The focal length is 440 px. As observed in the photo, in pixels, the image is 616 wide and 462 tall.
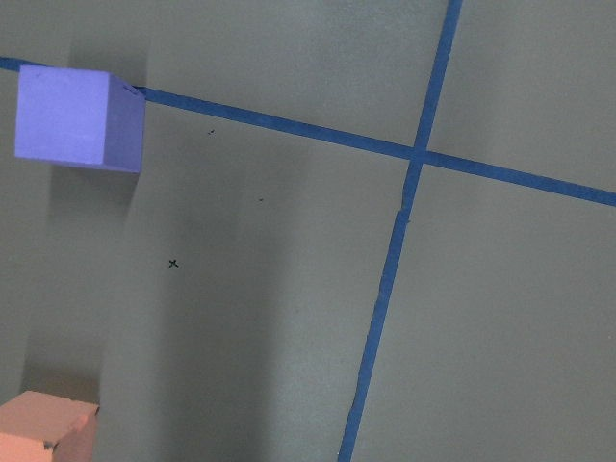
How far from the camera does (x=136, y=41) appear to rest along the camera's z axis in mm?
341

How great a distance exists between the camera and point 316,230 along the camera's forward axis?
34.4cm

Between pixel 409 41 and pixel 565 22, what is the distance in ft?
0.39

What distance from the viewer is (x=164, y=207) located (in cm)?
34.6

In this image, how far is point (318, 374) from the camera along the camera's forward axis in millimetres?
349

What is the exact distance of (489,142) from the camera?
33.9 cm

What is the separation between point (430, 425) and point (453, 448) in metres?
0.03

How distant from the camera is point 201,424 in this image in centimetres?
35.3

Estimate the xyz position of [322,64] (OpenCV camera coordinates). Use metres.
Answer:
(0.010, -0.126, 0.339)

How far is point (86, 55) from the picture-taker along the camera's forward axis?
343mm

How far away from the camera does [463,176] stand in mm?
340

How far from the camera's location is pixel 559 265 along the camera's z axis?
34.1 centimetres

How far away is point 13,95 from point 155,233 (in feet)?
0.50

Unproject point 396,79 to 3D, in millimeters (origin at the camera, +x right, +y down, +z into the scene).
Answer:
(66, -114, 338)

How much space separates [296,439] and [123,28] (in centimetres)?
34.7

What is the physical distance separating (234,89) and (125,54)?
0.09 meters

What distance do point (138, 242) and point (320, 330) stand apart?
6.25 inches

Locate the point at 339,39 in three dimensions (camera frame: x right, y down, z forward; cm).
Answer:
(2.3, -14.4, 33.8)
